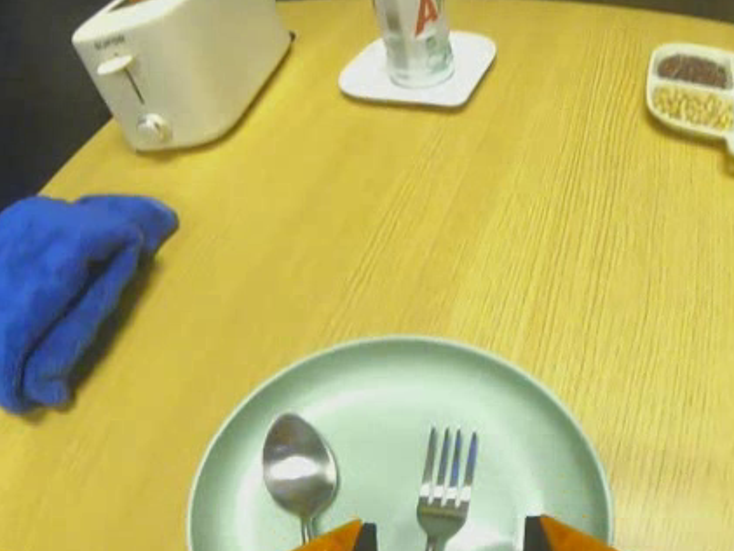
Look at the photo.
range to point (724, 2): 0.490 meters.
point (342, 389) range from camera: 0.295 meters.
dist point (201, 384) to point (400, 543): 0.166 meters.
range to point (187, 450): 0.305 meters.
